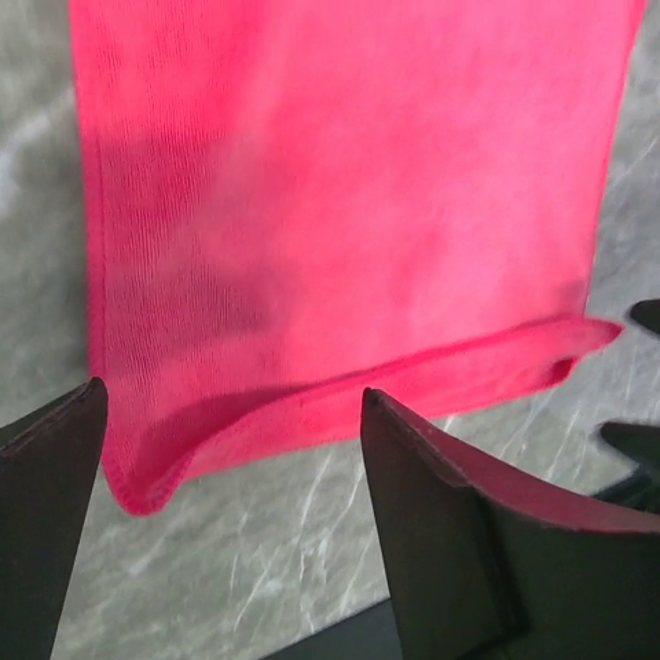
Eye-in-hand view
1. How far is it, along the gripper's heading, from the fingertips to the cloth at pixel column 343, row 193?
about 10.5 cm
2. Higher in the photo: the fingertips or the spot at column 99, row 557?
the fingertips
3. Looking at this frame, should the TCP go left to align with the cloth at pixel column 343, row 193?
nope
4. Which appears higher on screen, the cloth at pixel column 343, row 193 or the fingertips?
the cloth at pixel column 343, row 193
